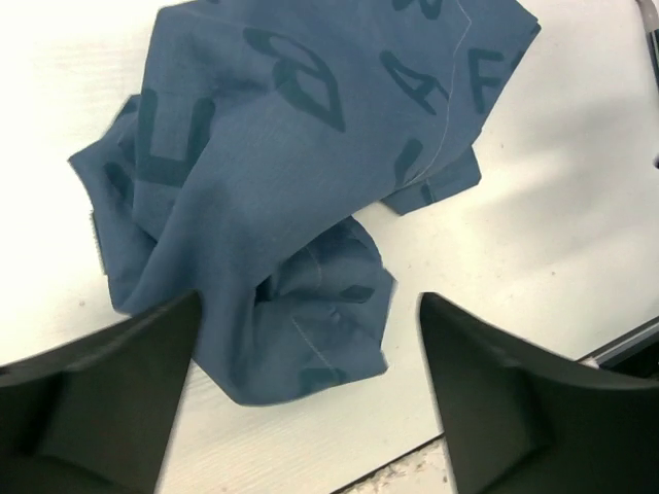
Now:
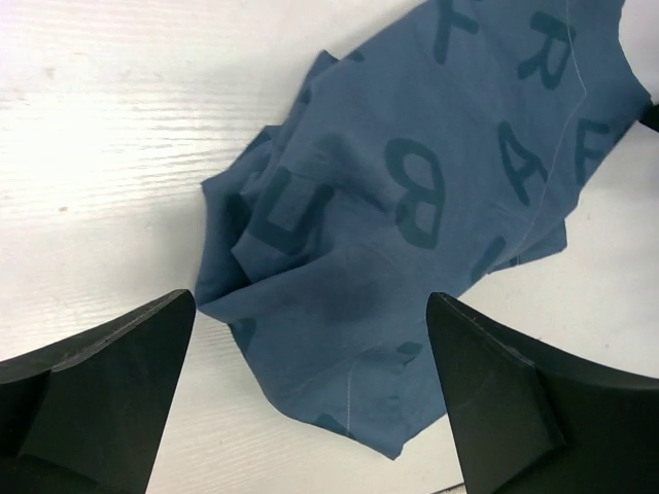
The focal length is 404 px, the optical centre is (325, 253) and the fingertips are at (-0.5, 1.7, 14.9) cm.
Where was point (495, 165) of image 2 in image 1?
[390, 85]
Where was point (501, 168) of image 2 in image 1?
[398, 87]
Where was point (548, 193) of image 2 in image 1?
[453, 111]
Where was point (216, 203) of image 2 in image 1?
[94, 176]
